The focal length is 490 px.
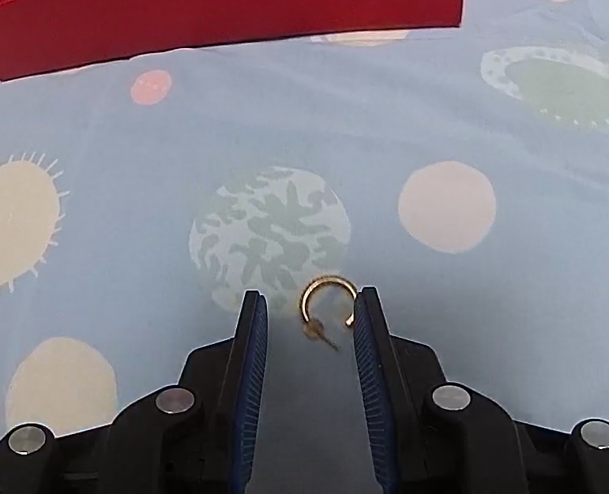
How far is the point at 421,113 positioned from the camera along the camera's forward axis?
157mm

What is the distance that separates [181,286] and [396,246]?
6.7 cm

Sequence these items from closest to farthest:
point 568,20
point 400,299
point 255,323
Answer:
point 255,323 < point 400,299 < point 568,20

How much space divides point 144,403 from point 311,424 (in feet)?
0.195

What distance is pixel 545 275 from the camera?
0.419ft

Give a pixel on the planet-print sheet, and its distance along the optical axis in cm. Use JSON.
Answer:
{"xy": [543, 170], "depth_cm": 14.0}

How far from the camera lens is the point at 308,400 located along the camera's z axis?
12.9 cm

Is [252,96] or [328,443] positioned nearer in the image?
[328,443]

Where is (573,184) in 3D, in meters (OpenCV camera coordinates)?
(0.084, -0.018, 0.135)

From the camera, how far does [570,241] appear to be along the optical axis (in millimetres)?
129

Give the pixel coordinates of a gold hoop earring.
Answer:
(327, 305)

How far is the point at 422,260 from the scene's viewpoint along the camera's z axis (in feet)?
0.452

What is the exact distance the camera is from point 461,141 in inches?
5.88

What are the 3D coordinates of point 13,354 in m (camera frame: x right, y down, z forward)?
(-0.106, 0.042, 0.154)

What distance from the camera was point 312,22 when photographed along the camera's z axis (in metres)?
0.175

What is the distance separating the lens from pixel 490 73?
157 millimetres

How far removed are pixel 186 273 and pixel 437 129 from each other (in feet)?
0.306

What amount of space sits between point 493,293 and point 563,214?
34 millimetres

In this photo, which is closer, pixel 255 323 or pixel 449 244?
pixel 255 323
